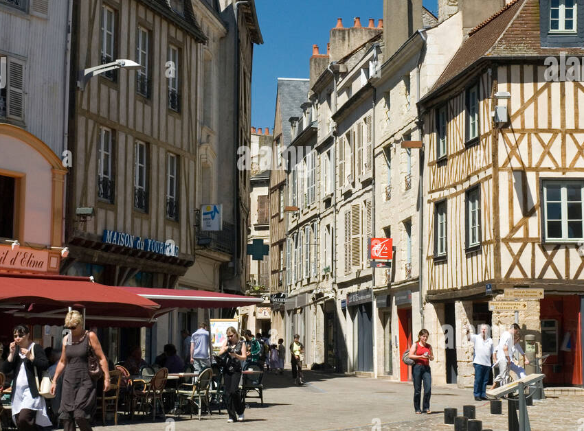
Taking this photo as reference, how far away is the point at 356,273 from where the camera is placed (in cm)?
3606

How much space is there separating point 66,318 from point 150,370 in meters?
8.03

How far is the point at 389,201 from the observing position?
3283 cm

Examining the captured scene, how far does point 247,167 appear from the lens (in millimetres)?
36363

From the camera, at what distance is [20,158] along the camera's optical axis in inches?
797

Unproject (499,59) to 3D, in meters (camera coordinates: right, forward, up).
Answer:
(4.57, 24.62, 3.44)

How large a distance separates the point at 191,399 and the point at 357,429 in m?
3.20

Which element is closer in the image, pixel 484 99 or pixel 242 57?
pixel 484 99

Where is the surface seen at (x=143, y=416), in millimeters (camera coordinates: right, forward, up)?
(-2249, 17020, -3052)

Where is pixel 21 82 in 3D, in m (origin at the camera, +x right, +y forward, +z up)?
(-4.99, 20.50, 2.46)

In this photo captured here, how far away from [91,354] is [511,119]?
52.8ft

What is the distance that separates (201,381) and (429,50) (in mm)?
14462

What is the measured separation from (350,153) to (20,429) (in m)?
27.9

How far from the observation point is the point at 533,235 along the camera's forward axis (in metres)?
24.5

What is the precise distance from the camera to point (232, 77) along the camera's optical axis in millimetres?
34080

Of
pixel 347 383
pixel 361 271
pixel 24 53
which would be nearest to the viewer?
pixel 24 53

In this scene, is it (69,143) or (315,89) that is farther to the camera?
(315,89)

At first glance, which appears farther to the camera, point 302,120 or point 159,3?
point 302,120

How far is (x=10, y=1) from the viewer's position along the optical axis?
66.7 ft

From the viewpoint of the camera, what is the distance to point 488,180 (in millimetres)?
24937

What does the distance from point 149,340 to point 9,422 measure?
36.8ft

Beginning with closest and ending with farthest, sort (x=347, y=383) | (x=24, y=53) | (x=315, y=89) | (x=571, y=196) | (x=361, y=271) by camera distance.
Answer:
(x=24, y=53) < (x=571, y=196) < (x=347, y=383) < (x=361, y=271) < (x=315, y=89)

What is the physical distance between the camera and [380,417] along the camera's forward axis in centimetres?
1700
